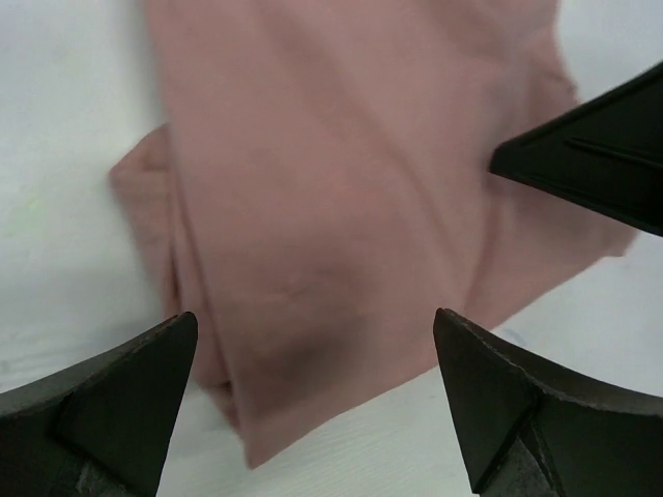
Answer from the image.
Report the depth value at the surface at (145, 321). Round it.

The surface at (145, 321) sits 17 cm from the camera.

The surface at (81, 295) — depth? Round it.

The distance between the lens and the surface at (81, 295) is 16 cm.

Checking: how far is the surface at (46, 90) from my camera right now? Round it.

From where the picture was taken, the surface at (46, 90) is about 16 cm away.

